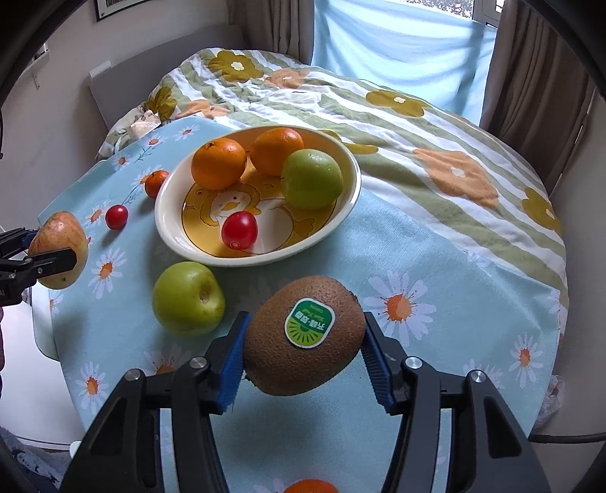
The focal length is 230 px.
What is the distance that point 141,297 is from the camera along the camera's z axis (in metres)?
0.18

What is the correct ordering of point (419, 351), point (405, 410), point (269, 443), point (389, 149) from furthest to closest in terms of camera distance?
point (389, 149) → point (419, 351) → point (269, 443) → point (405, 410)

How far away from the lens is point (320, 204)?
190mm

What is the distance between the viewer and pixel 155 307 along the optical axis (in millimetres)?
131

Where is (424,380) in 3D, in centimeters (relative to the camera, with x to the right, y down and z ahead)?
(4.2, 4.2, 6.5)

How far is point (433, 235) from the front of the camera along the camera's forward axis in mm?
206

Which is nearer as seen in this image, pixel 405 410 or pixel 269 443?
pixel 405 410

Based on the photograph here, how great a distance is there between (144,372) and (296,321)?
15.4 centimetres

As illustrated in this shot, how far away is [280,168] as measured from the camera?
0.714ft

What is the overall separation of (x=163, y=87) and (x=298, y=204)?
120.4 centimetres

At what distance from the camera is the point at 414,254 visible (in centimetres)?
19.4

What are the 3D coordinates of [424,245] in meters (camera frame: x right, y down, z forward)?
(0.113, -0.013, 0.198)

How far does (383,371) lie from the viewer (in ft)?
0.25

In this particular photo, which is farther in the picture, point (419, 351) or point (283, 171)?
point (283, 171)

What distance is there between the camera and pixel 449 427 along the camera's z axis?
114mm

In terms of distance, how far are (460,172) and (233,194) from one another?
627mm

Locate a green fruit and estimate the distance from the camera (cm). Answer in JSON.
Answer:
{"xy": [311, 179], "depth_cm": 17.8}

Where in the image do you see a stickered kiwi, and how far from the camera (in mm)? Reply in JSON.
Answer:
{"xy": [303, 336], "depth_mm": 92}

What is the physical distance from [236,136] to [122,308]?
9.31 inches
